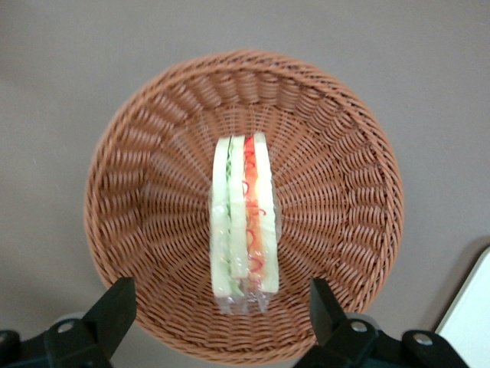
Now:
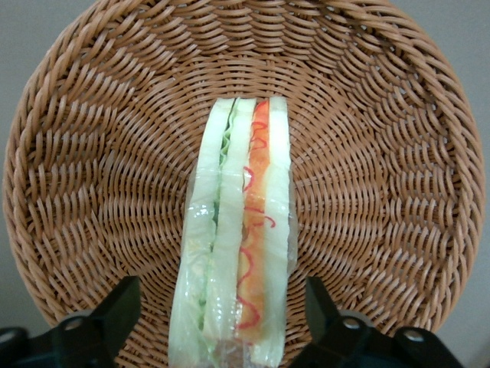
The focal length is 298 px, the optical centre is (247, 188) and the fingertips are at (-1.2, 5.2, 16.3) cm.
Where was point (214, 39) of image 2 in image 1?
[212, 99]
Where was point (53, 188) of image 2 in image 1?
[114, 213]
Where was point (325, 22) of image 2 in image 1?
[282, 83]
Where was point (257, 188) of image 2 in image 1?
[252, 193]
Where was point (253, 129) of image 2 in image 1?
[245, 156]
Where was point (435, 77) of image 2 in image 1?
[354, 110]
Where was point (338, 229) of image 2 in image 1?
[313, 217]
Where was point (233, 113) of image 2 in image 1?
[230, 147]
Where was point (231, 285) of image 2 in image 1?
[244, 249]
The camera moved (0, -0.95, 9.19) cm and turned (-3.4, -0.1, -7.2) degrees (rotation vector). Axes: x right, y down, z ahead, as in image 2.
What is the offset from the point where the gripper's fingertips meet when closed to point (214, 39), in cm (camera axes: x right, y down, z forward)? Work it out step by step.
In image 1: (212, 99)
Lens distortion: small
Without the rotation = (212, 99) rotated by (3.4, 0.1, 7.2) degrees = (225, 76)
Parallax in y = 76 − 39 = 37 px
Pixels from centre = 76 − 188 = -112 px
Depth = (focal length × move down − pixels from centre × move ahead) ÷ parallax = (298 × (-0.95) − (-112) × 9.19) ÷ 37 = (-283.1 − (-1029.28)) ÷ 37 = 746.18 ÷ 37 = 20.2 cm
Right of the camera = (x − centre x) × depth ÷ focal length = (214 − 247) × 20.2 ÷ 298 = -2.2 cm
Down from the camera = (y − centre y) × depth ÷ focal length = (39 − 188) × 20.2 ÷ 298 = -10.1 cm
Offset = (right, down, depth) − fingertips = (-2.2, -10.1, 20.2) − (-1.2, 5.2, 16.3) = (-1.0, -15.3, 3.9) cm
Is that point where the fingertips would close? no
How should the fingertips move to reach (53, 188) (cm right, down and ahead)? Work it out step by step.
In image 1: (114, 213)
Lens distortion: small
Without the rotation = (114, 213) rotated by (3.4, 0.1, 7.2) degrees = (114, 179)
Parallax in x = 114 − 53 = 61 px
Pixels from centre = 114 − 247 = -133 px
Depth = (focal length × move right − pixels from centre × move ahead) ÷ parallax = (298 × 0 − (-133) × 9.19) ÷ 61 = (0 − (-1222.27)) ÷ 61 = 1222.27 ÷ 61 = 20.0 cm
Right of the camera = (x − centre x) × depth ÷ focal length = (53 − 247) × 20.0 ÷ 298 = -13.0 cm
Down from the camera = (y − centre y) × depth ÷ focal length = (188 − 188) × 20.0 ÷ 298 = 0.0 cm
Offset = (right, down, depth) − fingertips = (-13.0, 0.0, 20.0) − (-1.2, 5.2, 16.3) = (-11.8, -5.2, 3.7) cm
Is that point where the fingertips would close? no
